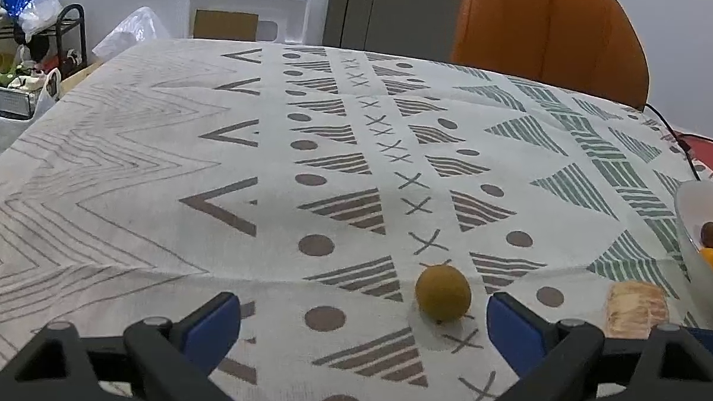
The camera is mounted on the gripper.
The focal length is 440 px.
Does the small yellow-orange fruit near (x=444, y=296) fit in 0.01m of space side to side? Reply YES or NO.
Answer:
NO
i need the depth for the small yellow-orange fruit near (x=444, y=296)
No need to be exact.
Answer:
20cm
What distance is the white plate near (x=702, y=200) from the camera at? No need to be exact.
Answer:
30cm
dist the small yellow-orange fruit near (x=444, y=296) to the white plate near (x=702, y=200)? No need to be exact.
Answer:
28cm
